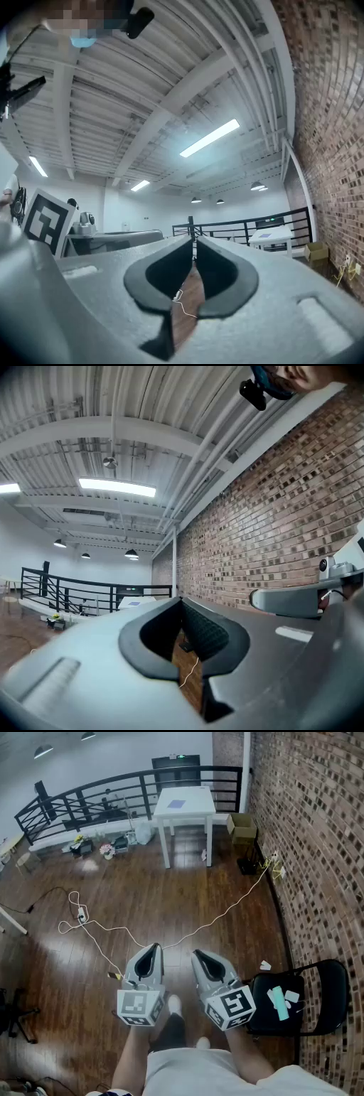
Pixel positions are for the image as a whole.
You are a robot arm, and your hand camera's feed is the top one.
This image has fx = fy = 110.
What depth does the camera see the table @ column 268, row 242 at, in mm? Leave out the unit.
1014
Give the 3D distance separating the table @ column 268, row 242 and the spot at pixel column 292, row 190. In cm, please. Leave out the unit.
409.7
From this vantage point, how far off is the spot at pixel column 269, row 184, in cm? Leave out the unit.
551.8
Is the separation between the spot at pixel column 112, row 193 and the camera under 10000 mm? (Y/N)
Y
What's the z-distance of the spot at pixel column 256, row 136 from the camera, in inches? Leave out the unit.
80.2
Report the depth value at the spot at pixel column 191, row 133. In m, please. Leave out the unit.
2.306
